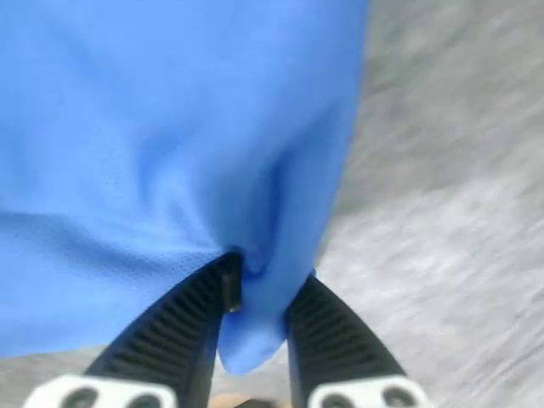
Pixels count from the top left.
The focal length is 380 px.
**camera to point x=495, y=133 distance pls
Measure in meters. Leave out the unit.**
0.112

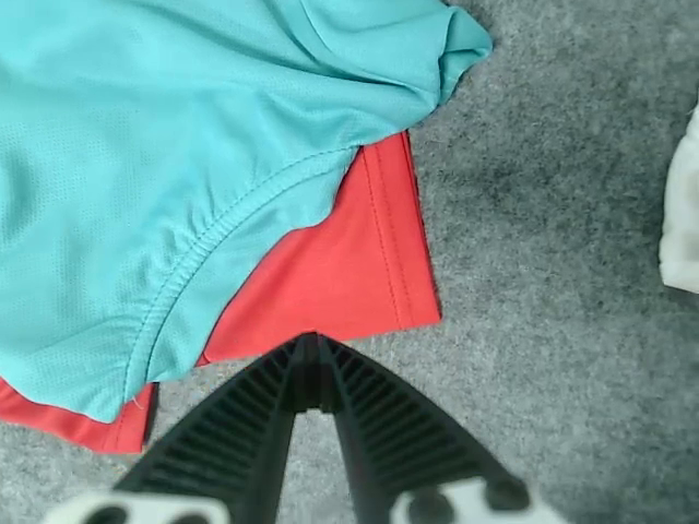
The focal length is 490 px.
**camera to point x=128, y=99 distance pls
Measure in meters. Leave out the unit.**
0.199

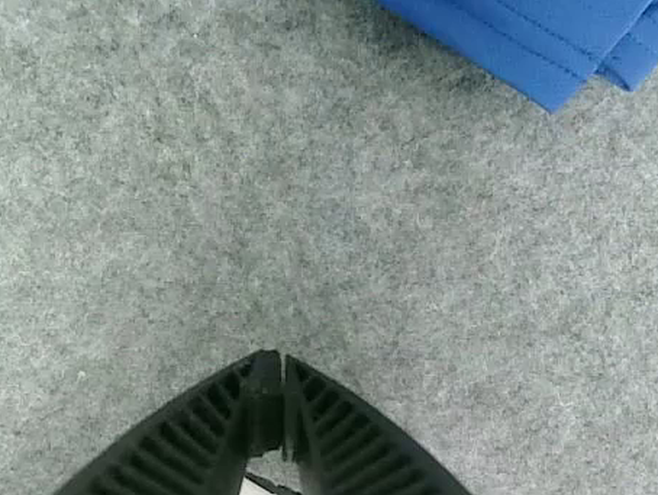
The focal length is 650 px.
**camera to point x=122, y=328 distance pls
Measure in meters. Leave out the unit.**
0.224

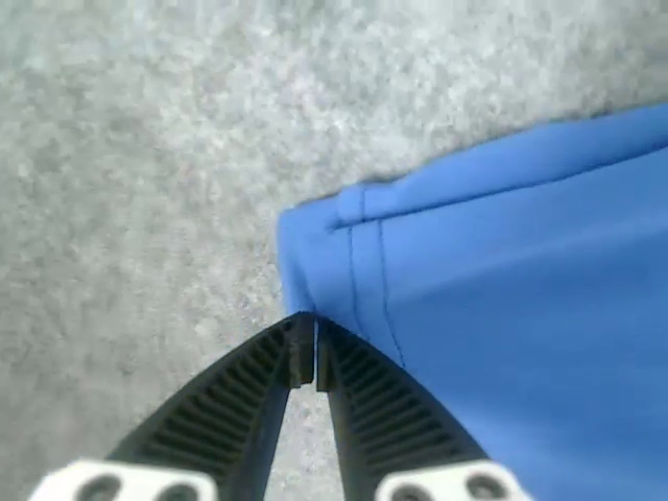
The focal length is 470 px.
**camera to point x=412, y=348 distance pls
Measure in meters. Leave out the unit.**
0.132

